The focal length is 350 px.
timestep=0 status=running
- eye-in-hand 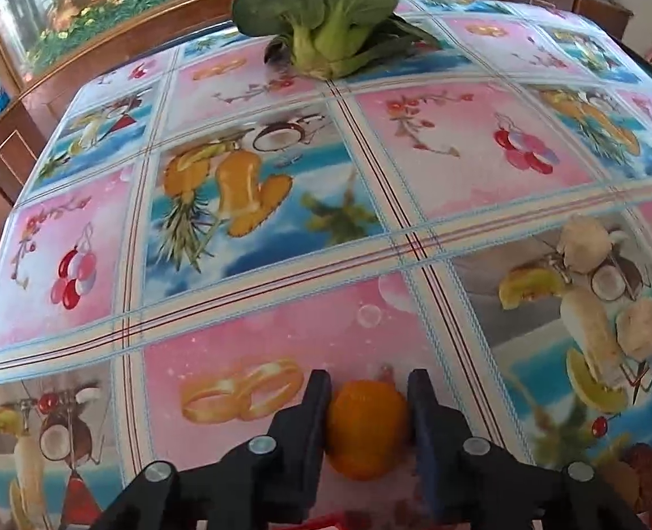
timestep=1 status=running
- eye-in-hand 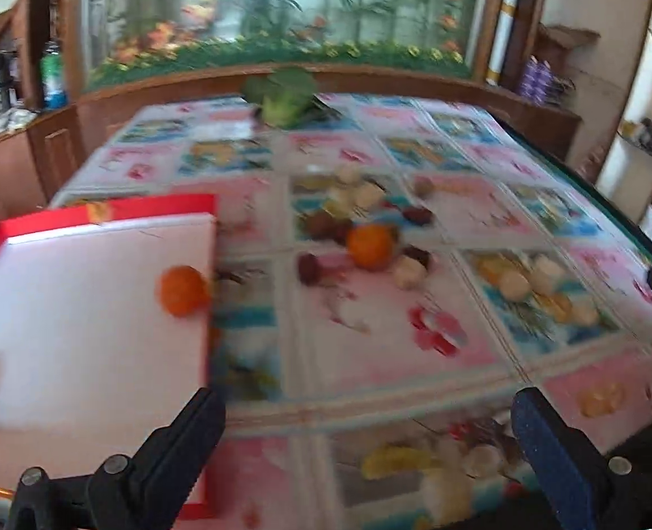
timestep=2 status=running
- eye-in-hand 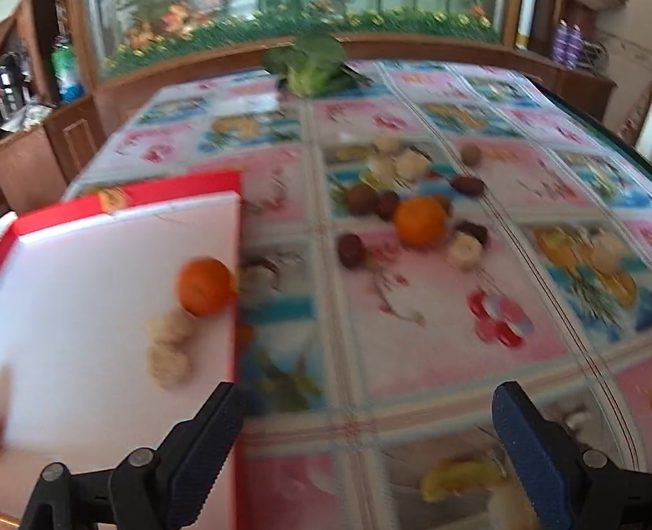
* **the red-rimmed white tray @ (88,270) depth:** 0.224 meters.
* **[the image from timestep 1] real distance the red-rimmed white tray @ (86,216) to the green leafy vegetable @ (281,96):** 0.337 meters.
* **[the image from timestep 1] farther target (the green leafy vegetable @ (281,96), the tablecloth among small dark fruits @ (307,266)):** The green leafy vegetable.
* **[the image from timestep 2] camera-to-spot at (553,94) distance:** 0.539 meters.
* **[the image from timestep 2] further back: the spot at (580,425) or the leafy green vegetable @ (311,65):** The leafy green vegetable @ (311,65).
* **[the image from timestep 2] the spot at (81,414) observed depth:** 0.144 meters.
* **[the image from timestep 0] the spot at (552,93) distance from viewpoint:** 0.221 meters.
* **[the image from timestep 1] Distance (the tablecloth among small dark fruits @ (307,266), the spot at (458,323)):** 0.114 meters.
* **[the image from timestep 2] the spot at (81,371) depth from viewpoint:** 0.163 meters.
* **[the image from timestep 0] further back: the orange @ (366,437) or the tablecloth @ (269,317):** The tablecloth.
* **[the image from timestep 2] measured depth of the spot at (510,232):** 0.240 meters.
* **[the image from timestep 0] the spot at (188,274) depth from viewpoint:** 0.158 meters.
